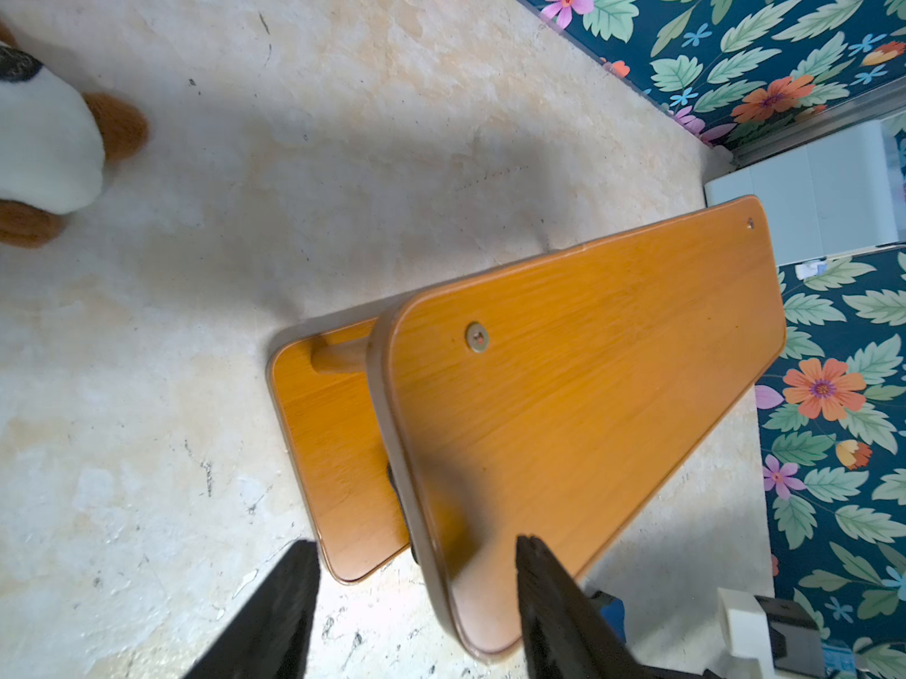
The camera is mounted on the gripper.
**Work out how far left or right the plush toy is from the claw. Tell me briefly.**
Roughly 15.4 centimetres left for the plush toy.

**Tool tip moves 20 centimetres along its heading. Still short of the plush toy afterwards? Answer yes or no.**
No

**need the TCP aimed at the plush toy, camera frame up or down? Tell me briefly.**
It's up.

